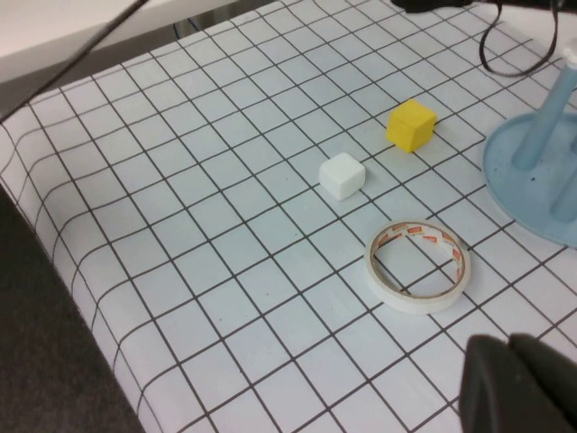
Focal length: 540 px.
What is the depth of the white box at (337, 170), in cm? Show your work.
True size ≈ 4.1 cm
Opposite edges: (327, 160), (357, 190)
Size in pixels = √((357 - 327)² + (190 - 160)²) = 42 px
Depth = focal length × true size / size in pixels = 540 × 4.1 / 42 = 52.7 cm
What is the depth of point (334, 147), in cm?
59.1
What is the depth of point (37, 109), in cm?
63.6
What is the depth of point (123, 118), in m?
0.624
